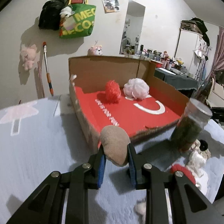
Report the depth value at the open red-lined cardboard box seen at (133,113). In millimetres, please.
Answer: 304 millimetres
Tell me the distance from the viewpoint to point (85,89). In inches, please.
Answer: 14.5 inches
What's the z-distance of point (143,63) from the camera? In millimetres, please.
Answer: 414 millimetres
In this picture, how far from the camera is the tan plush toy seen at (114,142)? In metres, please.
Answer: 0.105 metres
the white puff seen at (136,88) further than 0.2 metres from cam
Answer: yep
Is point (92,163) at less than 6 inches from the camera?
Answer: yep
